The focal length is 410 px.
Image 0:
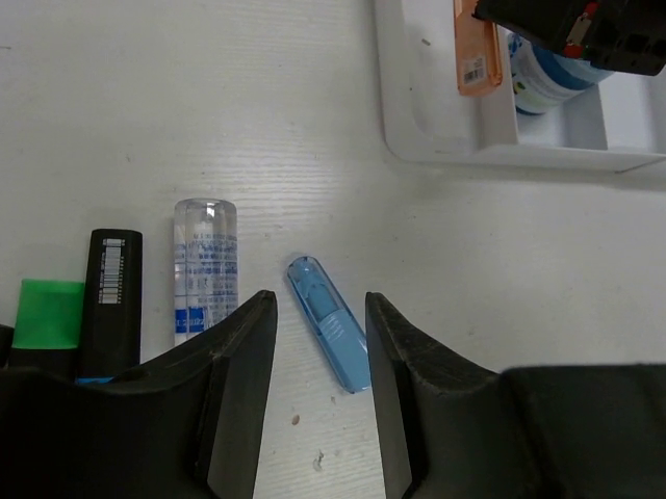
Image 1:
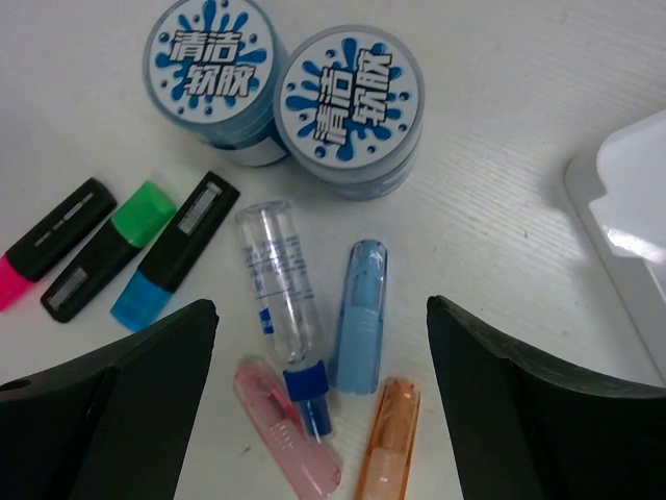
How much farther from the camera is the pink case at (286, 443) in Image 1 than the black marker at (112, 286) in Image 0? 3.1 centimetres
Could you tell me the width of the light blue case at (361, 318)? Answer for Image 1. ~2.5 centimetres
